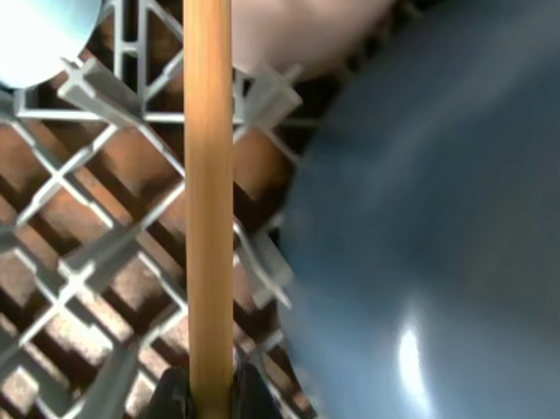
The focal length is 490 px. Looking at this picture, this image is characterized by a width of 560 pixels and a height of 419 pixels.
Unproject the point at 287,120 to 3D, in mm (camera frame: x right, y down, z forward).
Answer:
(2, -37, 206)

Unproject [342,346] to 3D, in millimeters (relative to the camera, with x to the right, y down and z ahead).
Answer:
(17, 39, 140)

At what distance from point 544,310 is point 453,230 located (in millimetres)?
30

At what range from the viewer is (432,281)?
0.127 m

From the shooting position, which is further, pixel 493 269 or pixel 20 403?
pixel 20 403

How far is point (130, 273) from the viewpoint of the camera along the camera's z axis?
21.3cm

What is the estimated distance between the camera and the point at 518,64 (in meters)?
0.129

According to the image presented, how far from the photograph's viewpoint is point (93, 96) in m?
0.128

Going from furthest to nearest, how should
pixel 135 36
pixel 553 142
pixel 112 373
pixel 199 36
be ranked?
1. pixel 135 36
2. pixel 112 373
3. pixel 553 142
4. pixel 199 36

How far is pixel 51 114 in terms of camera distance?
0.194 m

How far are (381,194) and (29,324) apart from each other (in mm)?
172

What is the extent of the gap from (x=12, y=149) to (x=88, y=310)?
0.261ft

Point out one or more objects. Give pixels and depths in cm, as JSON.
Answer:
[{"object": "wooden chopstick", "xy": [209, 157], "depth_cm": 8.3}]

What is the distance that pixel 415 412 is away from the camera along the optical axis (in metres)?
0.134

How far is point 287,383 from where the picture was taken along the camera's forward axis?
221mm

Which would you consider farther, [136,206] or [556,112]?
[136,206]

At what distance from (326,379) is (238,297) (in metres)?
0.075

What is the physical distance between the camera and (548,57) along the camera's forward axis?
128 millimetres
